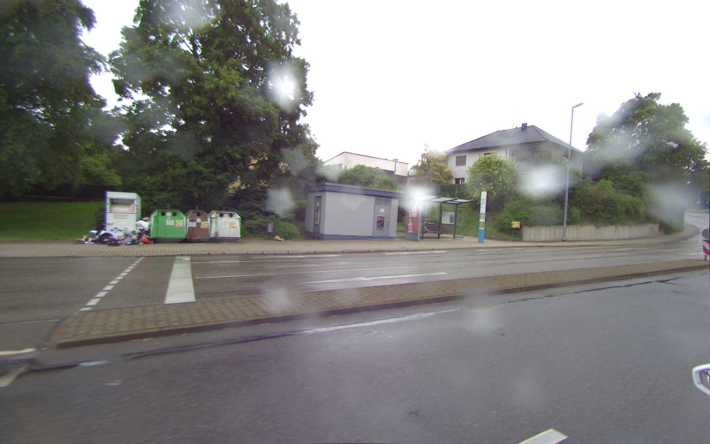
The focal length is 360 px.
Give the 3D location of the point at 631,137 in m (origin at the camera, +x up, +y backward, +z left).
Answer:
(8.28, -36.16, -27.19)

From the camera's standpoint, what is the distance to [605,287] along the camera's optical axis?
339 inches

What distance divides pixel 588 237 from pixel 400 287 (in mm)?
29895

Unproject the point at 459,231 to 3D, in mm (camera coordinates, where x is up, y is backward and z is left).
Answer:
(-583, -31241, -8759)

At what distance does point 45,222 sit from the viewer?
20.4 meters

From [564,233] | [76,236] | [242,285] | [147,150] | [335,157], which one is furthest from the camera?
[335,157]

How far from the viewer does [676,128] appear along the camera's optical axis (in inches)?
1346

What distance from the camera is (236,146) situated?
19.8 metres

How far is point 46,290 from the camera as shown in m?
6.87

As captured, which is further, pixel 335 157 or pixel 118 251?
pixel 335 157

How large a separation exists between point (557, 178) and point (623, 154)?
11.6 metres

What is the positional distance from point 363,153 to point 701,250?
210 feet

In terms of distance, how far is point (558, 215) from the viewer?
28963mm

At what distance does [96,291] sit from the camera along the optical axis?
7006 mm

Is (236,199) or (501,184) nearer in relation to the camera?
(236,199)

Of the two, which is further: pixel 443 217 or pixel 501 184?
pixel 501 184

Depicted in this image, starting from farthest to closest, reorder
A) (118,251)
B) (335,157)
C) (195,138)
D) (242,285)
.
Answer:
(335,157) → (195,138) → (118,251) → (242,285)

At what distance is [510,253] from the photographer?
17915 mm

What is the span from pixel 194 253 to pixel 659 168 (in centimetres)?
4190

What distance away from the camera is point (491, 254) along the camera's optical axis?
17.2 m

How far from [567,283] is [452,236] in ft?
57.8

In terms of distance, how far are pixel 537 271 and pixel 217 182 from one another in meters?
16.7

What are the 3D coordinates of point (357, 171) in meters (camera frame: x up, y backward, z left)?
(5.50, -39.01, 0.04)
